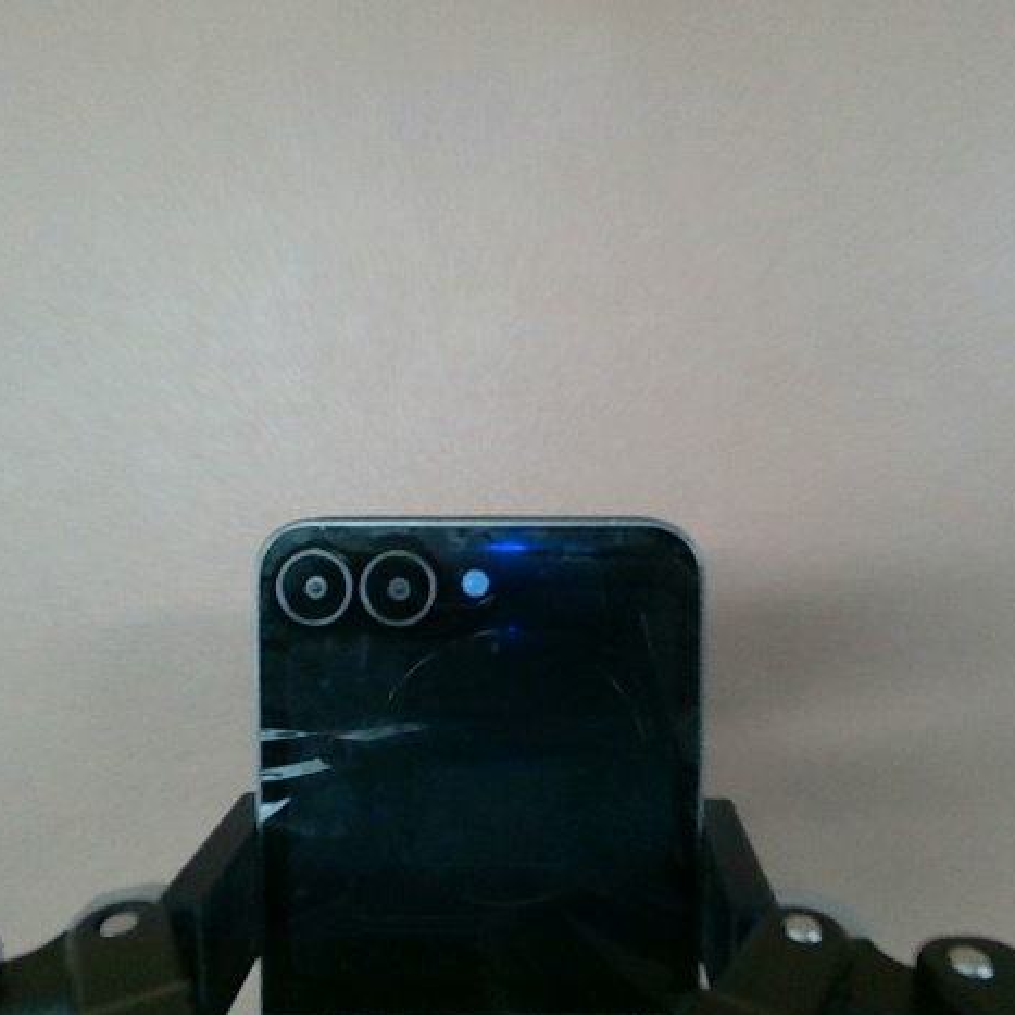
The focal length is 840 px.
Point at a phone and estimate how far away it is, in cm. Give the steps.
Location: (483, 722)
Opposite edges: (259, 771), (698, 771)
Apparent span = 698 − 259 = 439 px
True span ≈ 7.2 cm
Distance = focal length × true span ÷ apparent span = 840 × 7.2 ÷ 439 = 13.8 cm
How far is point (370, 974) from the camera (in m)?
0.135
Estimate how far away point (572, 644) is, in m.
0.138
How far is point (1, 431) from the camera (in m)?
0.216
